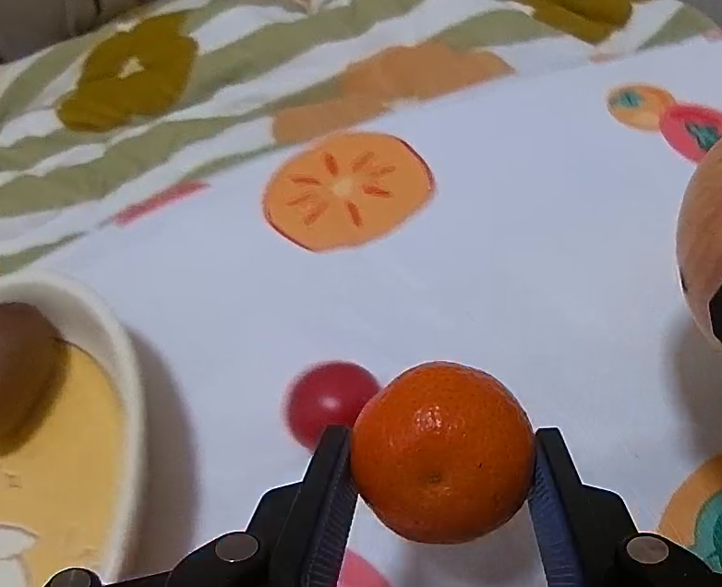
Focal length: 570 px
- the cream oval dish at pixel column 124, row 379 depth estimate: 18 centimetres
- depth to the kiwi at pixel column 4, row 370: 20 centimetres
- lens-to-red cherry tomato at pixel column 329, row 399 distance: 18 centimetres
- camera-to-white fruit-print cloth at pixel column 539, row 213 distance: 24 centimetres
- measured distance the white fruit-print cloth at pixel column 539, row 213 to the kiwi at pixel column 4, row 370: 24 centimetres
